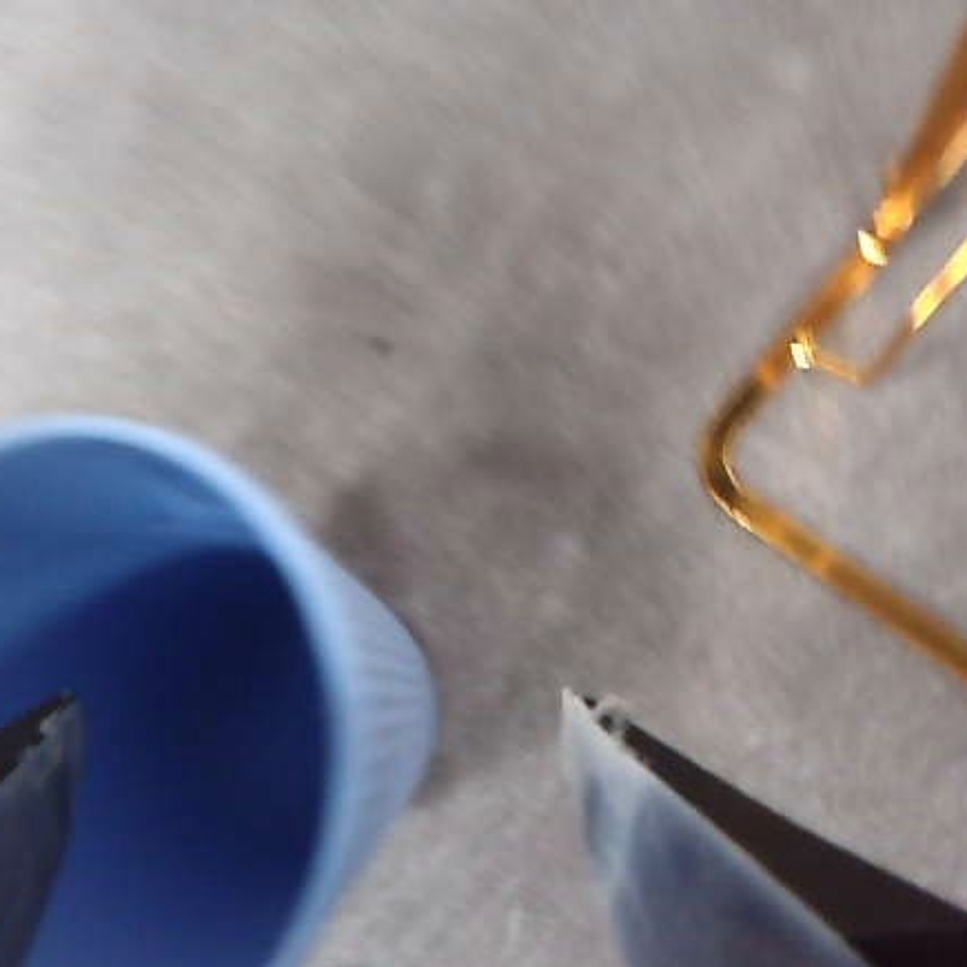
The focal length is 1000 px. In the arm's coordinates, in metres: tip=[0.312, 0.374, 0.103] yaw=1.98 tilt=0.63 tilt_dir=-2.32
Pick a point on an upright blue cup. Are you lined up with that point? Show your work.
Upright blue cup: at (196, 744)
Where the gripper would land if lowered vertically: (399, 725)
Offset right in the picture ≈ -0.054 m
Offset up in the picture ≈ -0.004 m
Picture right, in the arm's axes = (cos(yaw), sin(yaw)) = (cos(1.98), sin(1.98)) = (-0.398, 0.917)
Picture up, in the arm's axes = (-sin(yaw), cos(yaw)) = (-0.917, -0.398)
Move = offset right × picture right + offset up × picture up = -0.054 × (-0.398, 0.917) + (-0.004) × (-0.917, -0.398) = (0.025, -0.048) m
New position = tip + move = (0.312, 0.374) + (0.025, -0.048) = (0.337, 0.326) m
Distance to move = √(0.025² + (-0.048)²) = 0.054 m
Lined up (within 0.02 m)? 0.054 ≥ 0.02, so no
